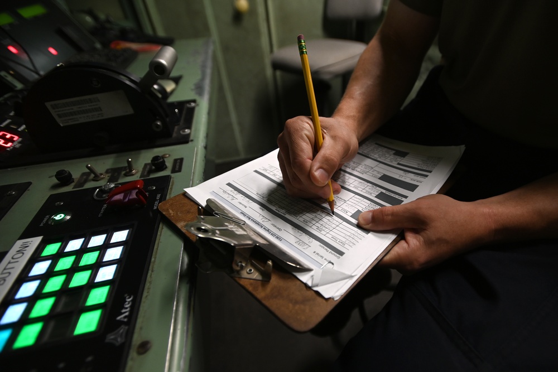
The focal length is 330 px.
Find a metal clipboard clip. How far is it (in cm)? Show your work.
Location: (236, 246)
Endpoints: (188, 223), (308, 270)
Apparent size = √((308 − 188)² + (270 − 223)²) = 129 px
Actual size ≈ 12.0 cm
Distance from the camera = focal length × actual size / apparent size = 330 × 12.0 / 129 = 30.7 cm
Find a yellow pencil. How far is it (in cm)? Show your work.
Location: (312, 103)
Endpoints: (300, 34), (332, 213)
Apparent size = √((332 − 300)² + (213 − 34)²) = 182 px
Actual size ≈ 20.9 cm
Distance from the camera = focal length × actual size / apparent size = 330 × 20.9 / 182 = 37.9 cm
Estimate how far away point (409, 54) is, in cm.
55.7
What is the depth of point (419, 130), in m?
0.53
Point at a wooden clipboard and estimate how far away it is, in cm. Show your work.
Location: (280, 283)
Endpoints: (158, 206), (326, 315)
Apparent size = √((326 − 158)² + (315 − 206)²) = 200 px
Actual size ≈ 17.6 cm
Distance from the camera = focal length × actual size / apparent size = 330 × 17.6 / 200 = 29.0 cm
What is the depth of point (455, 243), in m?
0.35
